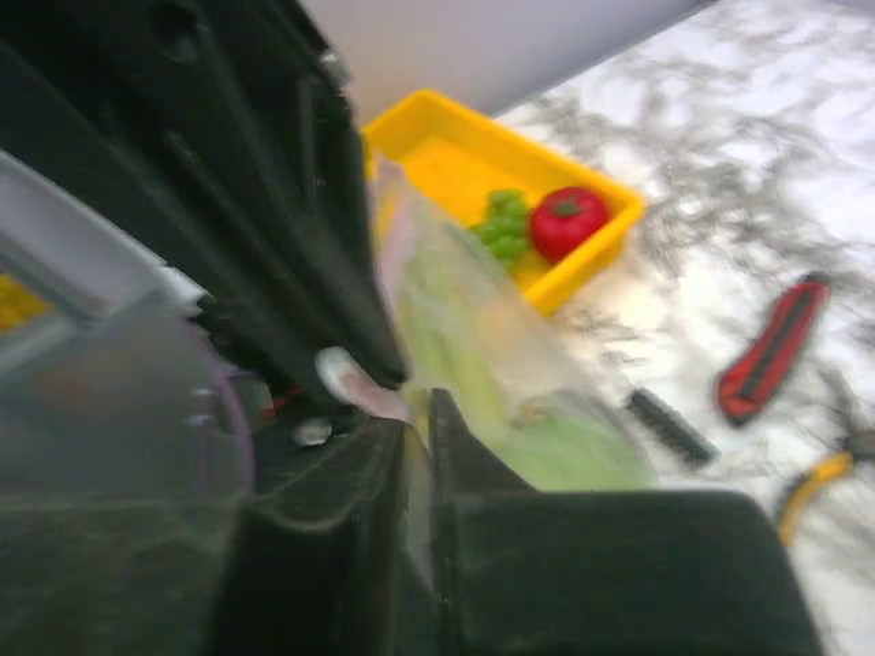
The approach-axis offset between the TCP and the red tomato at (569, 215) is 31.9cm.
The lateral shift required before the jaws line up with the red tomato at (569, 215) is 12.7cm to the right.
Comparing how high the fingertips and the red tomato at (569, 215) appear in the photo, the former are lower.
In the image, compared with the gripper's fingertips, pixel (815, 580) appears lower.
